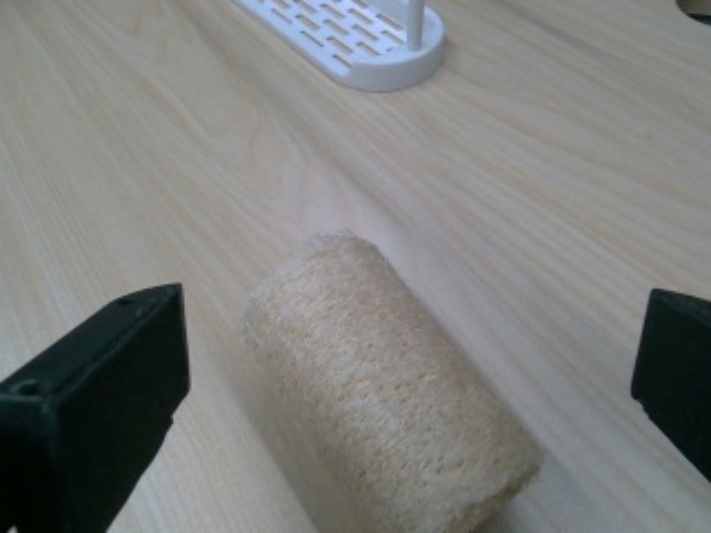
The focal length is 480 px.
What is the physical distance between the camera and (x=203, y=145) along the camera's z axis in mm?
232

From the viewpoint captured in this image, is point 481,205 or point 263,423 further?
point 481,205

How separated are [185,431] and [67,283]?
0.270ft

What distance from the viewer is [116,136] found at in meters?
0.238

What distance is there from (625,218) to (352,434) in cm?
15.4

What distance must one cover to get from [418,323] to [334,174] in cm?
11.2

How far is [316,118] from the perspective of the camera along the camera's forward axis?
240 mm

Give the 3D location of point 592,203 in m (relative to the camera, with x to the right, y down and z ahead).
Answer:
(0.101, -0.027, 0.204)

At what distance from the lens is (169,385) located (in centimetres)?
8.1

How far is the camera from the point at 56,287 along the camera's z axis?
0.624ft

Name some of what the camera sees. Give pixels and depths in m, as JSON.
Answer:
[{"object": "tan fibre roll", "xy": [392, 394], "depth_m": 0.112}]

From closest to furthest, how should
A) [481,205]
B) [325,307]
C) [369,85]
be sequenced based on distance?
[325,307] → [481,205] → [369,85]

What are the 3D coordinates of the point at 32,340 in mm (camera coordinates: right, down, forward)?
(-119, 27, 178)

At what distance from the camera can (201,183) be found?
0.716 feet

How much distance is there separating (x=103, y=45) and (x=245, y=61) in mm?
89

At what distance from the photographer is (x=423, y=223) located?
0.201m

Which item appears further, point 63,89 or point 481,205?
point 63,89

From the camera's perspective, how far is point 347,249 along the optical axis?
0.441 ft
